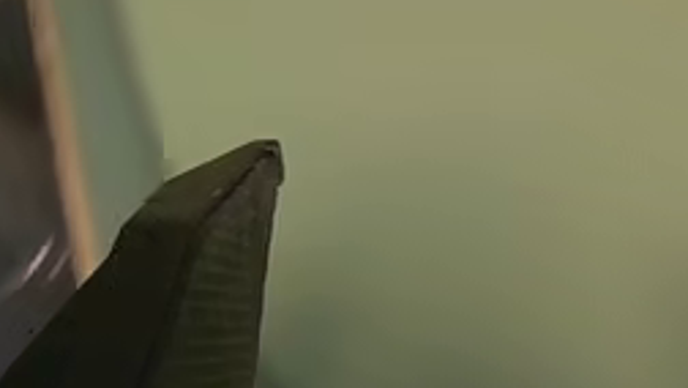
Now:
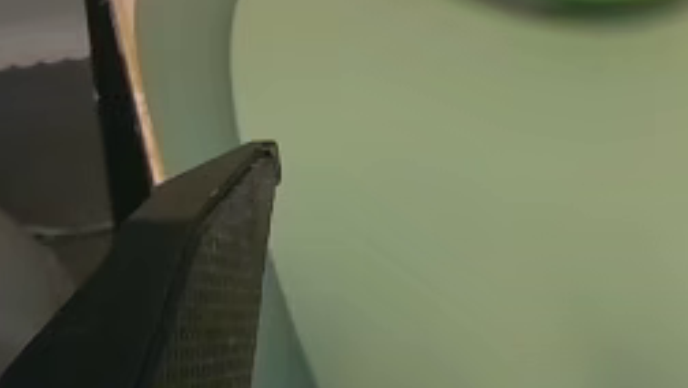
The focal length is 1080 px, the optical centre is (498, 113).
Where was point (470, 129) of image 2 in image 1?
out of view
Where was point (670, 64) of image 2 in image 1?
out of view
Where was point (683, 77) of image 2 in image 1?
out of view
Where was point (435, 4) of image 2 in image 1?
out of view
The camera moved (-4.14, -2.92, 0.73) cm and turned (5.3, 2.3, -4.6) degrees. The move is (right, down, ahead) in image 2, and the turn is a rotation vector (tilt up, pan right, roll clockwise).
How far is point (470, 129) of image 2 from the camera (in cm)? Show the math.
Match in image 1: out of view, so can't triangulate
Depth by eye ≈ 28.8 cm
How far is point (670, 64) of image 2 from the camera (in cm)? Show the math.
Match in image 1: out of view, so can't triangulate
Depth by eye ≈ 32.0 cm
